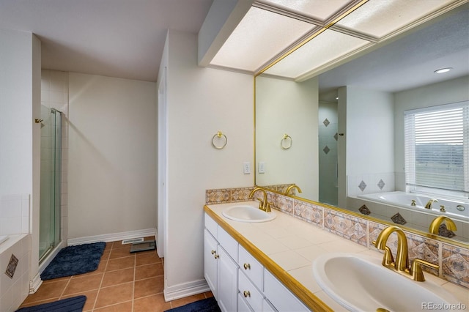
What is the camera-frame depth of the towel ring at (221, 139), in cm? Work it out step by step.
Opposite edges: (225, 134), (213, 147)
Physical size across the view: about 16.7 cm
Size in the image = sqrt((225 - 213)^2 + (147 - 134)^2) = 18 px
Focal length: about 210 px
Depth = focal length * physical size / size in the image = 210 * 16.7 / 18 = 194.8 cm
